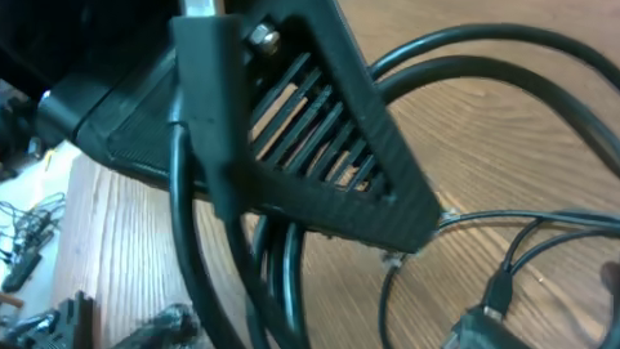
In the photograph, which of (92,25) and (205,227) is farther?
(205,227)

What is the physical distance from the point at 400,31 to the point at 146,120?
0.612 metres

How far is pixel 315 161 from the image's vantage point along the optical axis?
99mm

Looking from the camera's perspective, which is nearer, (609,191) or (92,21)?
(92,21)

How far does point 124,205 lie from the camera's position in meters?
0.599

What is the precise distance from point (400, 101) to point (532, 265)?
266mm

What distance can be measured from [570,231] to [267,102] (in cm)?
29.3

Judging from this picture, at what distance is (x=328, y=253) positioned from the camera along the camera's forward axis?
1.261 feet

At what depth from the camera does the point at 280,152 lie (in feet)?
0.316

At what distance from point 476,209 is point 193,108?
0.318 m

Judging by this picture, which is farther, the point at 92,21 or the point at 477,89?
the point at 477,89

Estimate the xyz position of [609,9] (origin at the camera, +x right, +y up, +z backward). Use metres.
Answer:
(0.349, 0.193, -0.466)

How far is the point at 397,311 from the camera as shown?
31.5cm

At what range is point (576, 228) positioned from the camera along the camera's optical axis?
0.985 ft

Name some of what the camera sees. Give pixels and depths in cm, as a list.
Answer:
- small plug (498, 292): 28.1 cm

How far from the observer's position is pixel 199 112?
8.0 centimetres

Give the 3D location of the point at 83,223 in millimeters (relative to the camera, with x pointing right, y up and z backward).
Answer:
(-321, -70, -611)

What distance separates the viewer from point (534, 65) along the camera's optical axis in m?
0.451
